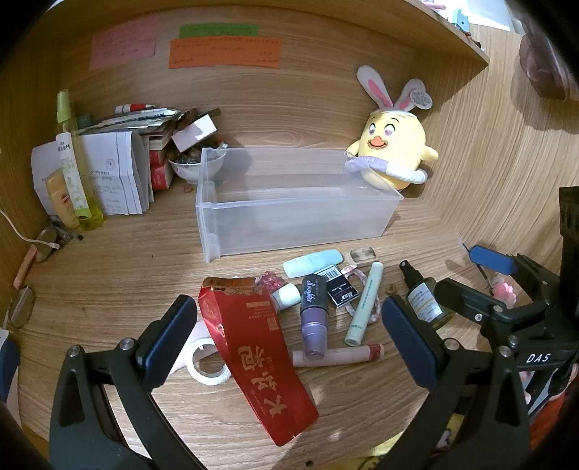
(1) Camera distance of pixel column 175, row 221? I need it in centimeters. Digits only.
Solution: 29.1
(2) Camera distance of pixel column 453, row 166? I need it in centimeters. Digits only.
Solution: 34.4
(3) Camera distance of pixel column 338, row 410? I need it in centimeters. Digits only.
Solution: 13.7
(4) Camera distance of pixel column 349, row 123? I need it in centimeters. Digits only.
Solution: 45.6
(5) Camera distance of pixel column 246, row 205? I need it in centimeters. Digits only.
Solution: 21.1
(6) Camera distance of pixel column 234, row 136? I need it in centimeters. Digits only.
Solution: 41.0
